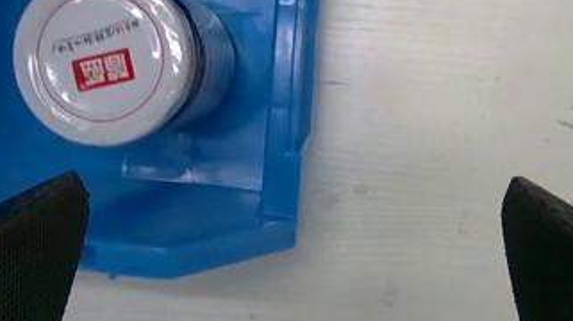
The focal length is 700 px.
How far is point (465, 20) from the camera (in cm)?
32.5
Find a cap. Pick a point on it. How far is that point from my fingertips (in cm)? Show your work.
Where the fingertips would meet: pixel (292, 193), depth ≈ 14.9 cm
Cap: pixel (104, 52), depth ≈ 23.7 cm
Ahead = object depth - fingertip depth = 23.7 - 14.9 = 8.8 cm
Right of the fingertips ≈ -6.7 cm
Down from the fingertips ≈ -3.8 cm
Straight-line distance = √(ahead² + right² + down²) = √(8.8² + (-6.7)² + (-3.8)²) = 11.7 cm
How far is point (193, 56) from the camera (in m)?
0.243
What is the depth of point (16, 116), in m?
0.339
